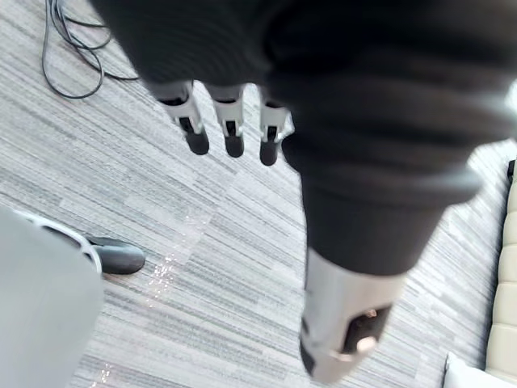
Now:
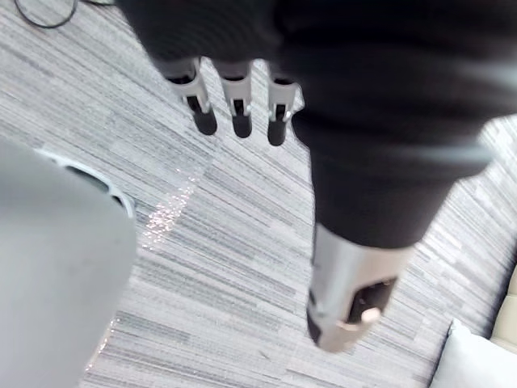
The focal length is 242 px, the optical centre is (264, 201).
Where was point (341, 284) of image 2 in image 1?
moved
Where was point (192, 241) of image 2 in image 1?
[199, 288]
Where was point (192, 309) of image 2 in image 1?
[199, 361]
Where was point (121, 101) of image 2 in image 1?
[137, 159]
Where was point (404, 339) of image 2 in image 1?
[405, 377]
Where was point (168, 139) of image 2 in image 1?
[178, 191]
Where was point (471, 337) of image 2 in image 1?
[467, 369]
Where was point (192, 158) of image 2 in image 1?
[199, 208]
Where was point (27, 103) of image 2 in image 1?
[49, 162]
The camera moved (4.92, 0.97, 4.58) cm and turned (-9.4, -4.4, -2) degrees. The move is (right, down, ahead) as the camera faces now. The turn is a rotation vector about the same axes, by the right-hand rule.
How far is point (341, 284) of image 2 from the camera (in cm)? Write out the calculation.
Same point in image 1: it moved, so can't triangulate
Depth ≈ 8.8 cm
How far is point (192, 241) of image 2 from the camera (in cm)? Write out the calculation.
Same point in image 1: (199, 288)
Lens distortion: small
Corrected for the turn = (199, 288) rotated by (9.4, 4.4, 2) degrees = (219, 242)
Shift in x = 219 − 192 = 27 px
Pixels from centre = 219 − 264 = -45 px
Depth = (focal length × move right − pixels from centre × move ahead) ÷ shift = (242 × 4.92 − (-45) × 4.58) ÷ 27 = (1190.64 − (-206.1)) ÷ 27 = 1396.74 ÷ 27 = 51.7 cm
